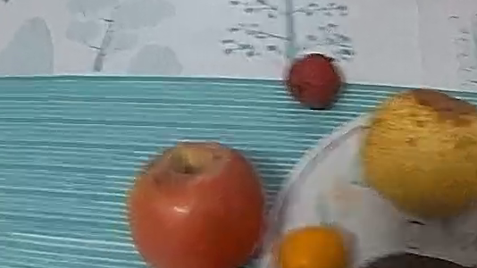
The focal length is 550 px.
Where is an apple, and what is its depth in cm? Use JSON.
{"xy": [195, 205], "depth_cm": 24.1}
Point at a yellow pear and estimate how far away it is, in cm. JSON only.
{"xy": [428, 153], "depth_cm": 25.0}
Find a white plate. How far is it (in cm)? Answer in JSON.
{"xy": [323, 189], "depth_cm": 30.1}
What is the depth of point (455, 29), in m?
0.353
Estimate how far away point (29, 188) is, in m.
0.305
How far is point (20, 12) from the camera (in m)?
0.371
